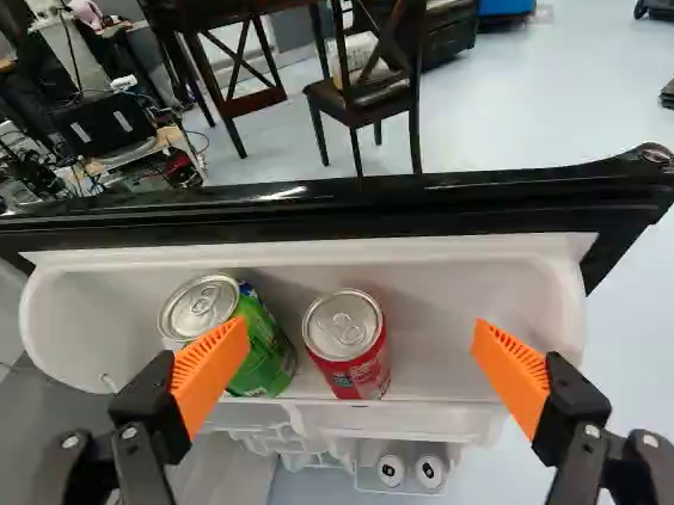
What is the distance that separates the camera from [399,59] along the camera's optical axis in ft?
3.79

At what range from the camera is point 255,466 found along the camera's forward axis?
705mm

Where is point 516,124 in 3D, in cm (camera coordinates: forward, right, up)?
(168.2, 111.1, 79.2)

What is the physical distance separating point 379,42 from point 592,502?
1.33m

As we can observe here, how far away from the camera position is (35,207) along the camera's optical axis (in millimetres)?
227

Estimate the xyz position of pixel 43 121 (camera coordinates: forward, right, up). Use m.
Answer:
(2.022, -1.920, 0.862)

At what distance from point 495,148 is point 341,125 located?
1.05m

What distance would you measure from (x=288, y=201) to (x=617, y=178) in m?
0.18

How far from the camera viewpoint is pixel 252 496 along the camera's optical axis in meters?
0.67

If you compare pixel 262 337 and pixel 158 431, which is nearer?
pixel 158 431

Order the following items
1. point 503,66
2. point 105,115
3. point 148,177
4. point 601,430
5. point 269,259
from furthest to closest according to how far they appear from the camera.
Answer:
point 503,66, point 148,177, point 105,115, point 269,259, point 601,430

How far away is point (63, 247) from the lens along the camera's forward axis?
234mm

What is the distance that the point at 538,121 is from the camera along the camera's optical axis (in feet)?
5.50

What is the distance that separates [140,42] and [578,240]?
3.29 m

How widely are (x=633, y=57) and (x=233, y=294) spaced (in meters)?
3.54

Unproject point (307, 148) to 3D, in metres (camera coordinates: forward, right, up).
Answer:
(1.928, -0.186, 0.684)

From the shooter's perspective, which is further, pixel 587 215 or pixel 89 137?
pixel 89 137

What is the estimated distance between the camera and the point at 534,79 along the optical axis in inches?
82.06

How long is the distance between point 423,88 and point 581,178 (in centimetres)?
256.6

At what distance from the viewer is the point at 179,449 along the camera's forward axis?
119 millimetres

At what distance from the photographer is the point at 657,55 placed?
6.825 feet

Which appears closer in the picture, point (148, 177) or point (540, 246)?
point (540, 246)

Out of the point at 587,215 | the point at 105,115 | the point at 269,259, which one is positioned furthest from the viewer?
the point at 105,115
